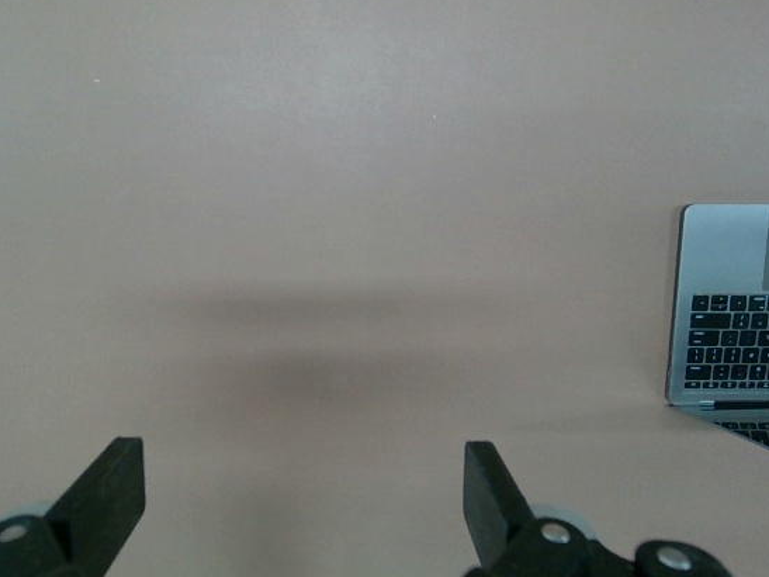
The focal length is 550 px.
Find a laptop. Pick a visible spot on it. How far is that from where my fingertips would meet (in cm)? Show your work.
Where the fingertips would meet: at (306, 451), depth ≈ 16.4 cm
Laptop: at (727, 331), depth ≈ 55.1 cm
Ahead = object depth − fingertip depth = 55.1 − 16.4 = 38.7 cm
Right of the fingertips ≈ 40.6 cm
Down from the fingertips ≈ 2.5 cm
Total distance = √(ahead² + right² + down²) = √(38.7² + 40.6² + 2.5²) = 56.1 cm
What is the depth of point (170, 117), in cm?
52.9
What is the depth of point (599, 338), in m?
0.558
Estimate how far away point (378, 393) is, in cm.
56.7
